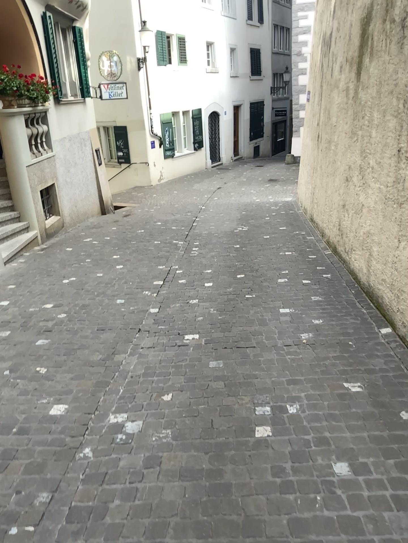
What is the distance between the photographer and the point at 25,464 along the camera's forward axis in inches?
92.3

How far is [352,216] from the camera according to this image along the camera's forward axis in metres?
4.88

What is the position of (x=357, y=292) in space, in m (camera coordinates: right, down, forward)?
(1.60, 0.28, 4.73)

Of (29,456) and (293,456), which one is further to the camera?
(29,456)

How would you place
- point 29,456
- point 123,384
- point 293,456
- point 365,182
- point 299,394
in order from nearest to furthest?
point 293,456, point 29,456, point 299,394, point 123,384, point 365,182

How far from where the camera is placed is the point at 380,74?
405 centimetres

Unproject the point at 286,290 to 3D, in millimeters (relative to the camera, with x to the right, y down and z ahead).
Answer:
(904, 271, 4898)

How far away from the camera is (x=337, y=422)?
2500 millimetres

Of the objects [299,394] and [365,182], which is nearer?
[299,394]

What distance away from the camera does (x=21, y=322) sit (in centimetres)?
442

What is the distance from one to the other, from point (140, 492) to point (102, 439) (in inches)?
20.3

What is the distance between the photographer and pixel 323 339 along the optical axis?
3639 millimetres

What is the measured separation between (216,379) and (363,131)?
2.91 m

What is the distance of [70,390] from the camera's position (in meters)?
3.10

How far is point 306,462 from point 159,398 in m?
1.06

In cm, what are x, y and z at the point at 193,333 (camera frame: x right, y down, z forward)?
(-8, 59, 396)

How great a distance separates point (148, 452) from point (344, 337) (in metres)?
1.95

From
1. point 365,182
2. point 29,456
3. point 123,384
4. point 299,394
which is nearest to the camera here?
point 29,456

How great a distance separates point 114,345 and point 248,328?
3.80 ft

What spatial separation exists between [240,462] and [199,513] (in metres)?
0.37

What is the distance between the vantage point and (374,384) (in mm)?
2893

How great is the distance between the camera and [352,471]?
2119mm

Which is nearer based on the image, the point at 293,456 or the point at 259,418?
the point at 293,456
